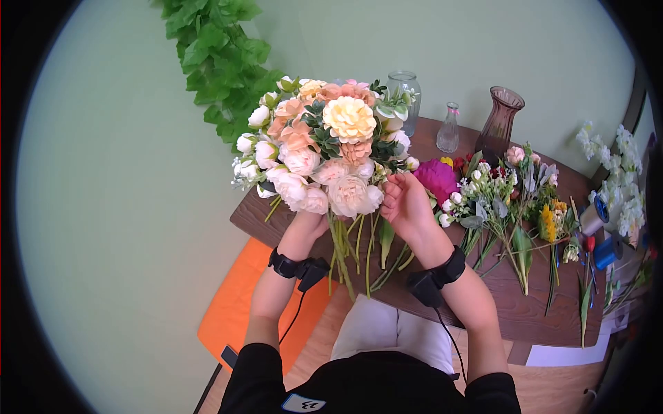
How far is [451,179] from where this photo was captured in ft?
1.360

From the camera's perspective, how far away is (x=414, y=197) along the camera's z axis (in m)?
0.275

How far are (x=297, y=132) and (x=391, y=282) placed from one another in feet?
1.100

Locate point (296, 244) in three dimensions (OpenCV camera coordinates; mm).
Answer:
(-66, 69, 308)

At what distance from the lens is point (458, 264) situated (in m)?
0.250

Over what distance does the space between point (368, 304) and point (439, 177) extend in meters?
0.392

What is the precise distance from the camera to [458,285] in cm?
25.1

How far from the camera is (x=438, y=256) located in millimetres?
255

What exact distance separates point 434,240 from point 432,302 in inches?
4.09

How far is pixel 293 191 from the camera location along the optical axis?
197mm

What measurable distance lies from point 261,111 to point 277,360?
0.367 meters

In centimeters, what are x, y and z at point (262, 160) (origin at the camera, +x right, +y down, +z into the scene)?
(-8.6, -4.2, 22.2)

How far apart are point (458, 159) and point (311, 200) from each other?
44.3 cm

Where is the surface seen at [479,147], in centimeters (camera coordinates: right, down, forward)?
(39.5, -14.6, 49.8)

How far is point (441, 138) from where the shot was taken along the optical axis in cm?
53.0

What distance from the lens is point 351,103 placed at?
16.2 cm

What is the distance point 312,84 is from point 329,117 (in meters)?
0.113

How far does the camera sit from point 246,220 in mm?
560
